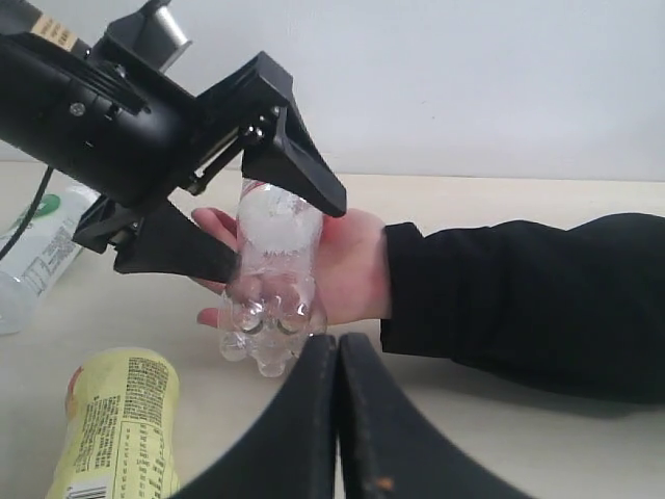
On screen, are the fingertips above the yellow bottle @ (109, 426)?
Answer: Yes.
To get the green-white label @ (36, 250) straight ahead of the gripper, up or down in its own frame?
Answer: Down.
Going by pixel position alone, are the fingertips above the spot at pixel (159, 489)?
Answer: Yes.
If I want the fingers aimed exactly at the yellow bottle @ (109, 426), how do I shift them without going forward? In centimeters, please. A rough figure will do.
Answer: Left by 11 cm / down by 11 cm.
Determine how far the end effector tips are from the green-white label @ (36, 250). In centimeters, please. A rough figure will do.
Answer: About 39 cm.
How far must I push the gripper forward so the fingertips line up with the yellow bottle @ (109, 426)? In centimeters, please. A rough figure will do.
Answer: About 11 cm.
